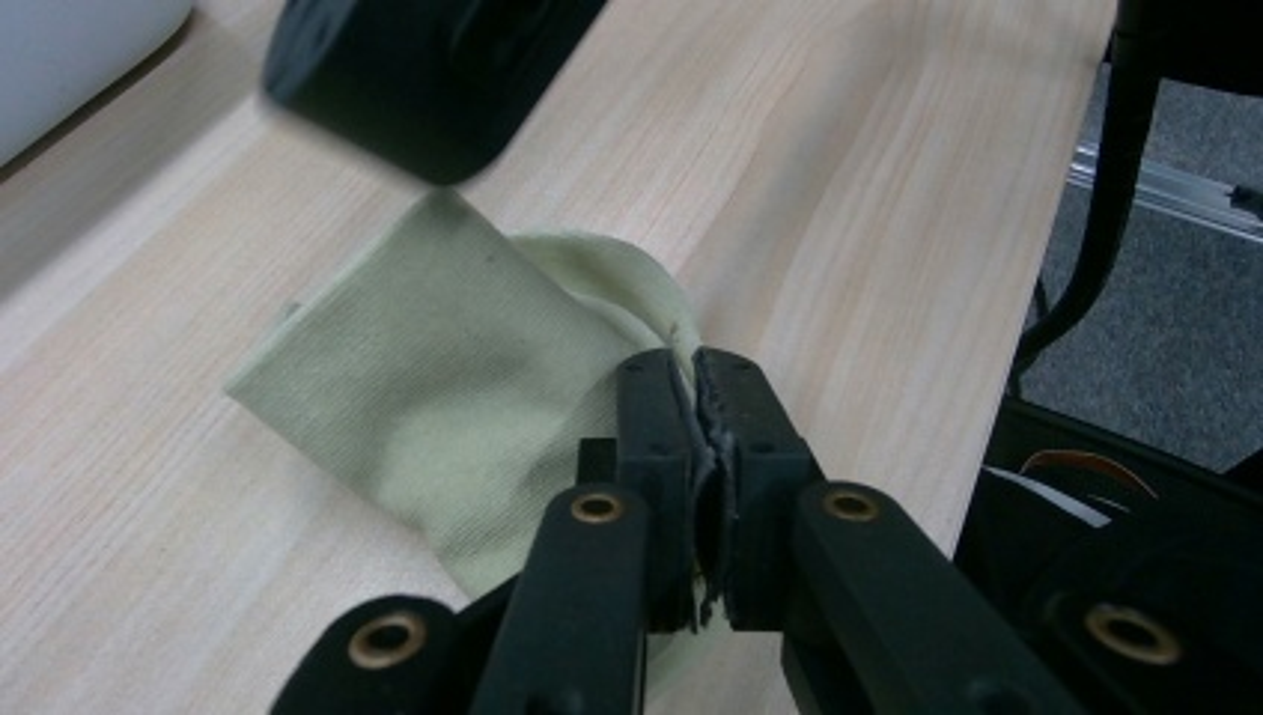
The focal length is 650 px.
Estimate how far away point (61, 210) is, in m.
0.16
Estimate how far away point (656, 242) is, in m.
0.15
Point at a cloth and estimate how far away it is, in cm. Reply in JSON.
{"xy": [433, 379], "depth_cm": 9.1}
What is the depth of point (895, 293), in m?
0.15
